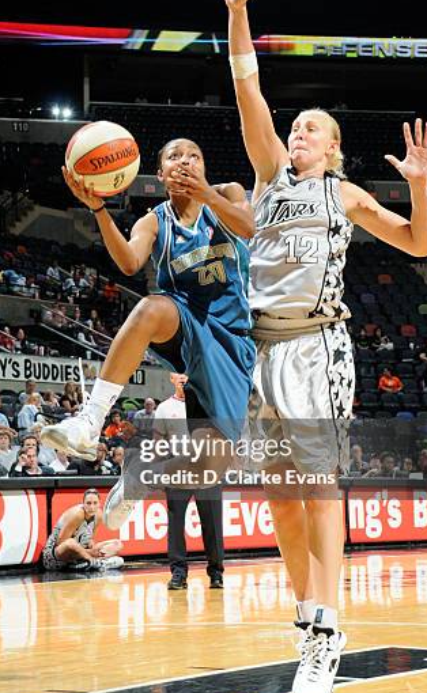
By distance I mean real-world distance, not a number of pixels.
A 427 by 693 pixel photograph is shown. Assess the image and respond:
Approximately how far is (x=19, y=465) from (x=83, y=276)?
11160 millimetres

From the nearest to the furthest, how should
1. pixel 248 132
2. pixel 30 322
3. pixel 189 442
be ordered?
pixel 248 132, pixel 189 442, pixel 30 322

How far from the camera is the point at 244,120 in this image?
185 inches

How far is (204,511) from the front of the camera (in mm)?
9805

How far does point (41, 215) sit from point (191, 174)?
21774mm

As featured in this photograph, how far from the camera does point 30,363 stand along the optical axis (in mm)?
17844

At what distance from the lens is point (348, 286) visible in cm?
2563

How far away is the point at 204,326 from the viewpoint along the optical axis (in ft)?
17.5

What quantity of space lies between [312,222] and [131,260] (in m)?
0.87

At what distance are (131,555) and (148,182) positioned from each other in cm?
1667

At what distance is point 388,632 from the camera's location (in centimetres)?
684

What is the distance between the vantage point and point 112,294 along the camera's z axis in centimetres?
2276

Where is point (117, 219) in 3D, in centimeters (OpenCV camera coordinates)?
(-203, -269, 2527)

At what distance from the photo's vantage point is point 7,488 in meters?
11.1

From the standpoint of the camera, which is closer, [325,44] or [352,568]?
[352,568]

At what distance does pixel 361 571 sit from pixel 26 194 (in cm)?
1622

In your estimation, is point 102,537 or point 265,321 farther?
point 102,537

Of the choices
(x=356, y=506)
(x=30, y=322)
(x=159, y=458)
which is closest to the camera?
(x=159, y=458)

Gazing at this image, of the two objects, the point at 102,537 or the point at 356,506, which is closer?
the point at 102,537

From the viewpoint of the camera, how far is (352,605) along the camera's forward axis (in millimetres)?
8553

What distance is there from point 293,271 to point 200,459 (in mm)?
1472

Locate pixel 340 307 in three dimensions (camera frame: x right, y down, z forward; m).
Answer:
(0.51, -0.16, 4.84)

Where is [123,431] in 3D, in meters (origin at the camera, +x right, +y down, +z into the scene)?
(-1.19, 1.11, 15.71)
